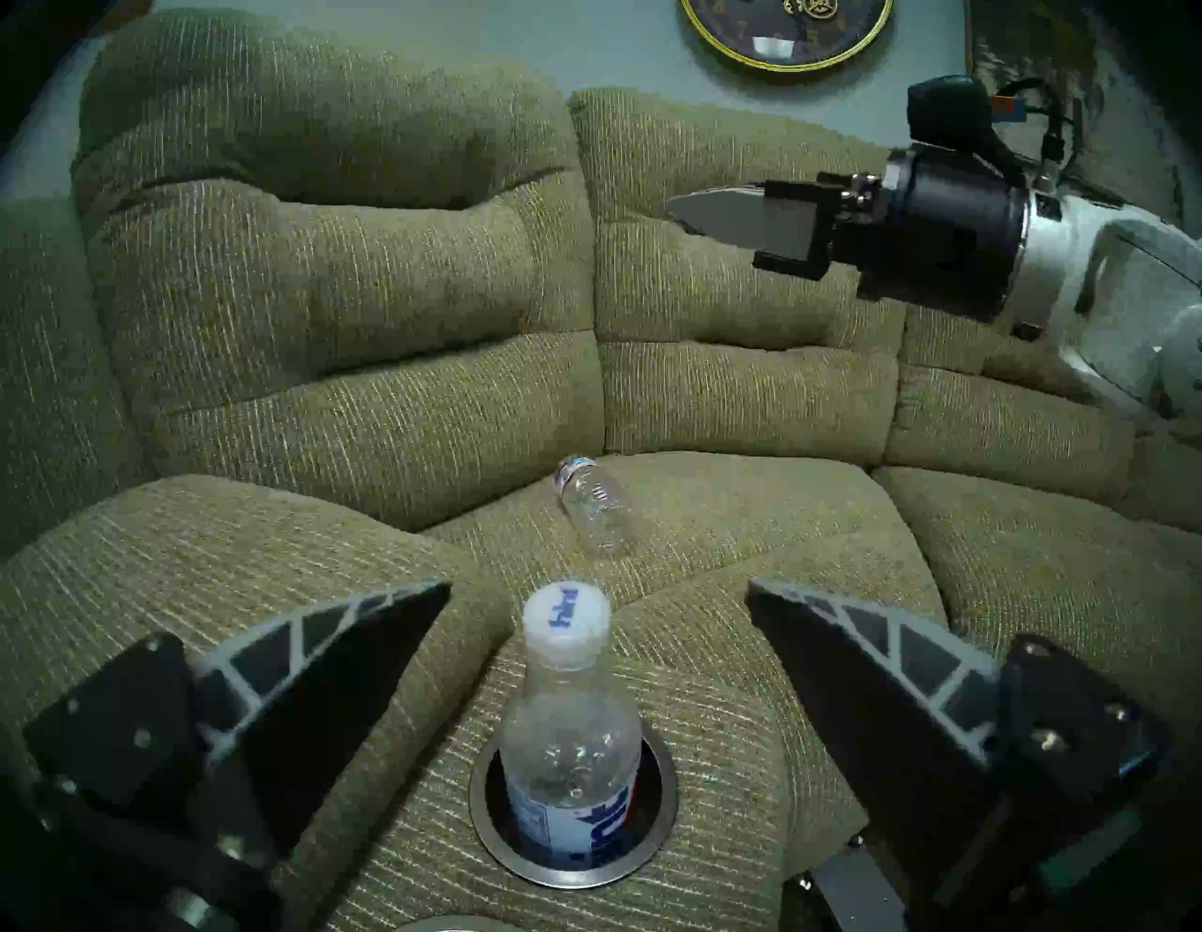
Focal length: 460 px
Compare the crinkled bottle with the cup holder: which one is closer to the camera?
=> the cup holder
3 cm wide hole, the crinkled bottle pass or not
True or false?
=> false
